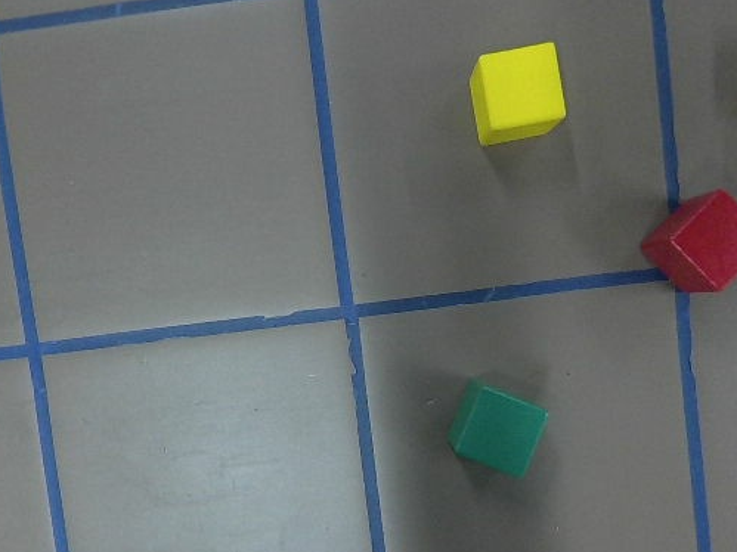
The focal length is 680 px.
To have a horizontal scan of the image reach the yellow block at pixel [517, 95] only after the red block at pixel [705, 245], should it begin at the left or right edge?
right
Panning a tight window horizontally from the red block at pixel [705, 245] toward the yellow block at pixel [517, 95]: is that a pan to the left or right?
left
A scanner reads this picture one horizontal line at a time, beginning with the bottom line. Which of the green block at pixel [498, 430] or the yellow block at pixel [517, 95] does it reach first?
the green block
